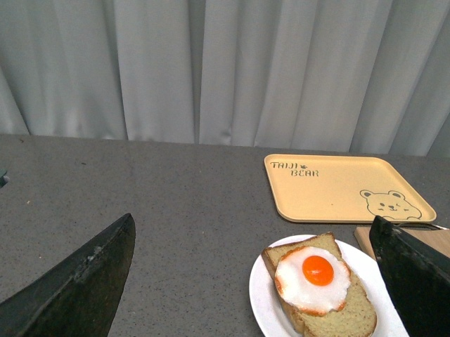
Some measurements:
[request] I need the offset from my fingertips to the bread along my own left/right, up/down and forward/back axes.
A: right by 142 mm, then down by 238 mm, then forward by 114 mm B: left by 142 mm, then down by 238 mm, then forward by 114 mm C: left by 142 mm, then up by 238 mm, then forward by 114 mm D: right by 142 mm, then up by 238 mm, then forward by 114 mm
[reply] A
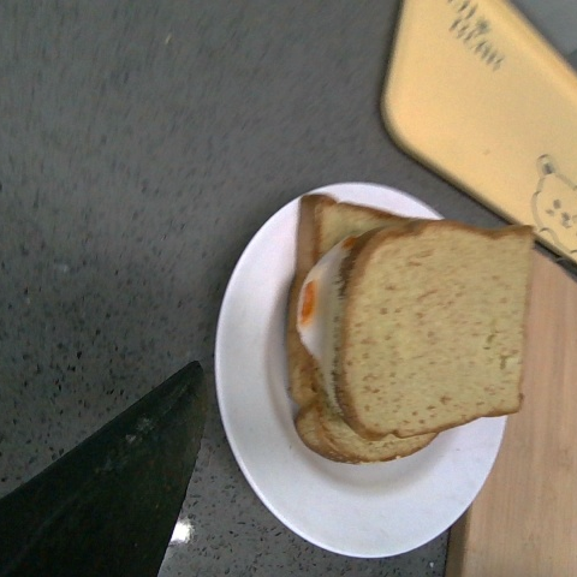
[request] I need the offset from my fingertips to the wooden board at (554,511) along my own left/right, up/down and forward/back axes.
A: right by 134 mm, then up by 242 mm, then forward by 146 mm B: right by 134 mm, then down by 242 mm, then forward by 146 mm C: left by 134 mm, then down by 242 mm, then forward by 146 mm D: left by 134 mm, then up by 242 mm, then forward by 146 mm
[reply] B
